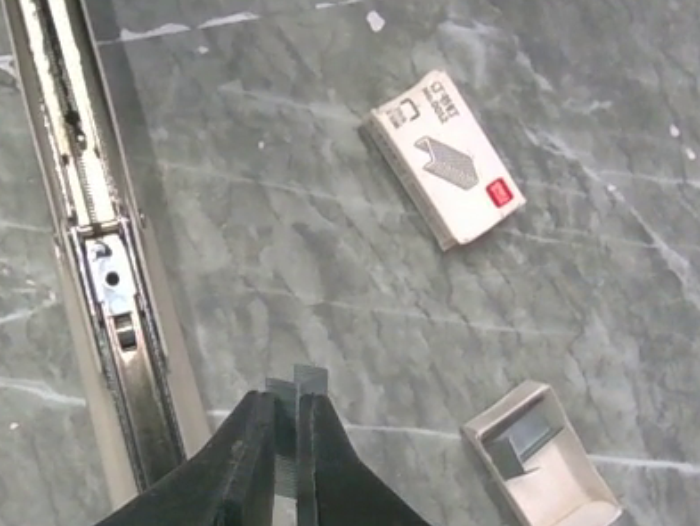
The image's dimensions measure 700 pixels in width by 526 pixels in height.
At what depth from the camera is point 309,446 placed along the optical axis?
0.111m

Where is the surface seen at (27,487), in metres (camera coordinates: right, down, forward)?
(-0.099, 0.069, 0.229)

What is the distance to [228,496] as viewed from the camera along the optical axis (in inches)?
3.54

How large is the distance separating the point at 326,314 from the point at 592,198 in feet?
0.358

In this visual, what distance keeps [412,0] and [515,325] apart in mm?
120

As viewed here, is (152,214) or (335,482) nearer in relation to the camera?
(335,482)

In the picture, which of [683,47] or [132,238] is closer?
[132,238]

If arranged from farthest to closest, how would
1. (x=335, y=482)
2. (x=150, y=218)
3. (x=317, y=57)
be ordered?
(x=317, y=57) → (x=150, y=218) → (x=335, y=482)

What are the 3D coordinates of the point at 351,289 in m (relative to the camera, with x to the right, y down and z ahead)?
(0.000, 0.009, 0.263)

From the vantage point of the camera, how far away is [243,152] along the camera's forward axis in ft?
0.848

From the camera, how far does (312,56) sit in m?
0.269

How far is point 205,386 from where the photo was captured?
0.246 metres

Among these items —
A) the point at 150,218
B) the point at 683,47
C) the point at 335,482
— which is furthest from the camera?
the point at 683,47

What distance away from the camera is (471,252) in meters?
0.275

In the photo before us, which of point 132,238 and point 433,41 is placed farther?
point 433,41

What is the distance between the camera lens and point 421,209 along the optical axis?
265mm

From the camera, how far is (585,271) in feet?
0.937

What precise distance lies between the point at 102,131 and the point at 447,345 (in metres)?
0.133

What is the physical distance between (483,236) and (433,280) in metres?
0.025

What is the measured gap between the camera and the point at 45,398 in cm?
23.4

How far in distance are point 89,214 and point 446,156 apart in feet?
0.375

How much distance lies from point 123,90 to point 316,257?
0.083 meters

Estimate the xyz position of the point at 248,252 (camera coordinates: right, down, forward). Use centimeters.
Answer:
(-3.4, -0.3, 25.5)
